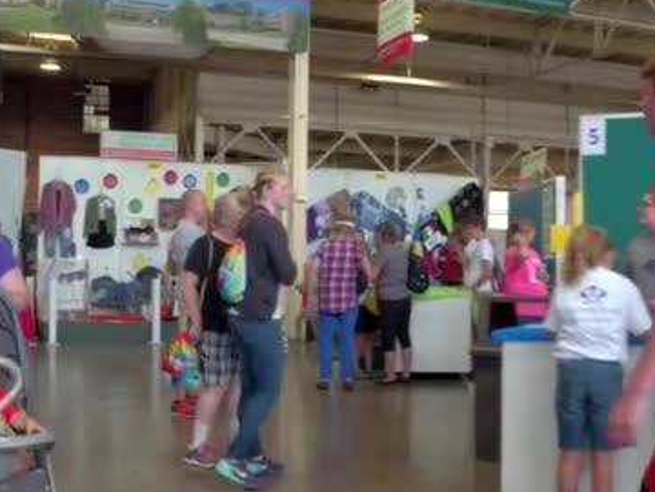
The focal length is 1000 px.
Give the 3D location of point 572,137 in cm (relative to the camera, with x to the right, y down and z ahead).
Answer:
(477, -212, 1923)

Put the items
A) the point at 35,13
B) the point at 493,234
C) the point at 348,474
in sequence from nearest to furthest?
the point at 348,474 → the point at 35,13 → the point at 493,234

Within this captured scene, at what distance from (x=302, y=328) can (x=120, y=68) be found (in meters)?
10.6

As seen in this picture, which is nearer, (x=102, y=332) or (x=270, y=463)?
(x=270, y=463)

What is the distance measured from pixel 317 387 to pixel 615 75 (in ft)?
40.2

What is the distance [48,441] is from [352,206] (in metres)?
10.2

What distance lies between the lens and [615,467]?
3.68 m

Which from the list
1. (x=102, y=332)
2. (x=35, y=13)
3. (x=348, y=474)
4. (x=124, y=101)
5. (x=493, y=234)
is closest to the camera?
(x=348, y=474)

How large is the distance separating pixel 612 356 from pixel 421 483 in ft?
5.15

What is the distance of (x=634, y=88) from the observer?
18.6 meters

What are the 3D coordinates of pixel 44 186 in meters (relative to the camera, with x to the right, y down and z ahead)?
(-3.35, -0.70, 12.18)

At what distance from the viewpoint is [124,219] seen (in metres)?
12.5

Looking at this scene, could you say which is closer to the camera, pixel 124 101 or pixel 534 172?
pixel 534 172

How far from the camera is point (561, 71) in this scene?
17996 millimetres

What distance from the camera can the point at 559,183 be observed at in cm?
806

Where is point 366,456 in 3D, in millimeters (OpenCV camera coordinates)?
(211, 1128, 5371)

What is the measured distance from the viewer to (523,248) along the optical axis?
748 cm

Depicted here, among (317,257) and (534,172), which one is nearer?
(317,257)

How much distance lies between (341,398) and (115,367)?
293 centimetres

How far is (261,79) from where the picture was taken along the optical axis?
16.8 m

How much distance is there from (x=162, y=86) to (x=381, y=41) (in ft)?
37.4

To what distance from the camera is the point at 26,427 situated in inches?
117

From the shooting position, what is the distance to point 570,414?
351 cm
